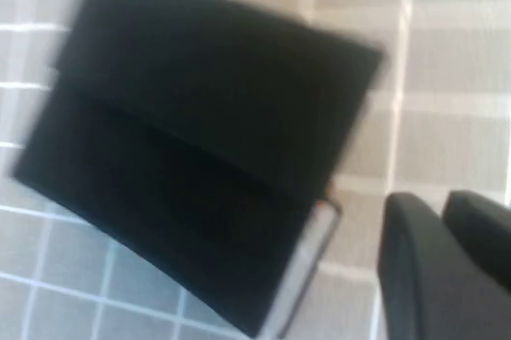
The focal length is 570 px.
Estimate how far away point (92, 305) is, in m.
0.324
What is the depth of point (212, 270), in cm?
26.0
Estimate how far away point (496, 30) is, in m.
0.255
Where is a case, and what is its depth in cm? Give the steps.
Location: (198, 139)
Edge pixels: (148, 262), (251, 6)
Size in pixels = sqrt((251 - 148)^2 + (262 - 6)^2) = 276 px
Real size ≈ 13.2 cm
Distance = focal length * real size / size in pixels = 570 * 13.2 / 276 = 27.3 cm
